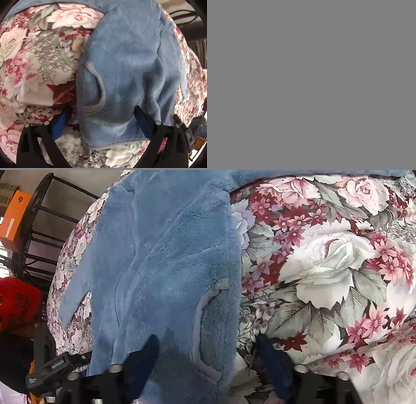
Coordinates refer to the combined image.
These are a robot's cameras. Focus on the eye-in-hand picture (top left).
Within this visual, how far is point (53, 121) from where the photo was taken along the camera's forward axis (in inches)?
2.44

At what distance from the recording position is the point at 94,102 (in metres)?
0.08
